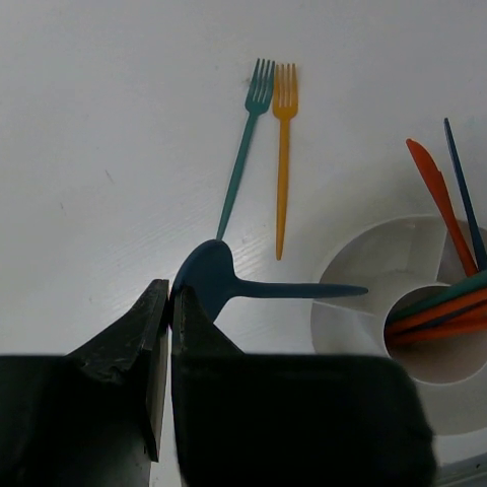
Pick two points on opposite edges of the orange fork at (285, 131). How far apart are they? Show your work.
True size ≈ 14.9 cm
Opposite edges: (285, 65), (285, 224)
Size in the image = 224 - 65 = 159 px
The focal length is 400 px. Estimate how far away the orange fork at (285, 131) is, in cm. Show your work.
Depth = focal length × true size / size in the image = 400 × 14.9 / 159 = 37.5 cm
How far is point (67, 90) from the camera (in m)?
0.43
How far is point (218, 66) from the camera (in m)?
0.39
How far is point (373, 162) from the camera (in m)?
0.35
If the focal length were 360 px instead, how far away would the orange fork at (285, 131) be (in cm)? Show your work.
Depth = focal length × true size / size in the image = 360 × 14.9 / 159 = 33.7 cm
